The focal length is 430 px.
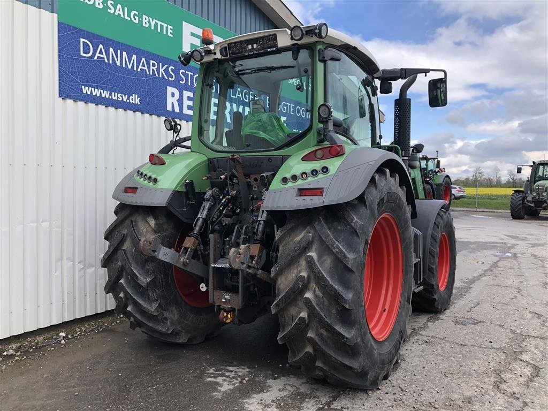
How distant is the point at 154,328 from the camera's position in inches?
141

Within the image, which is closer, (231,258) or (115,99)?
(231,258)

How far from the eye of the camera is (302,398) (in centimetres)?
292

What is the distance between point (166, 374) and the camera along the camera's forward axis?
11.0ft

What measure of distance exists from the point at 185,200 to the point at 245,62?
1.36m

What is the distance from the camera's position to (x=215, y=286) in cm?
330

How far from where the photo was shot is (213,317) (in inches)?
158

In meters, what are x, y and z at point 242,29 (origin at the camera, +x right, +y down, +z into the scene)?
(-0.56, -3.11, 7.52)

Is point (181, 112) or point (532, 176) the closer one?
point (181, 112)

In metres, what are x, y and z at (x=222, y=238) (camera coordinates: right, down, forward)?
(-0.42, 0.28, 3.51)

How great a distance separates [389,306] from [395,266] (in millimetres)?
351

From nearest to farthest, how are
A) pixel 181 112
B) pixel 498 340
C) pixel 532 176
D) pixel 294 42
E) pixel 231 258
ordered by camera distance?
1. pixel 231 258
2. pixel 294 42
3. pixel 498 340
4. pixel 181 112
5. pixel 532 176

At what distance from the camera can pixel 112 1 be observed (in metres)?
5.01

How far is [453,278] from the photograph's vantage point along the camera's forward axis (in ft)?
17.6

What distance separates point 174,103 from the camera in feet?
19.6

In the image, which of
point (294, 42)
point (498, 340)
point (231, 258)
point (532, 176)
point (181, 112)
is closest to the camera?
point (231, 258)

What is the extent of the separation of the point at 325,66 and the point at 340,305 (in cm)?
192

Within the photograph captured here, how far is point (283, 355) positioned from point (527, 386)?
189cm

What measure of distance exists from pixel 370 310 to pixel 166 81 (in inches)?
162

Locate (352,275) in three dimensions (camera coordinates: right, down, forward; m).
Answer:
(0.50, 0.45, 2.70)

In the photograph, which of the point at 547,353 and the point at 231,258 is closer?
the point at 231,258

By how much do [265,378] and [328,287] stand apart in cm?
110

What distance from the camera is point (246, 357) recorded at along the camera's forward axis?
3701 millimetres
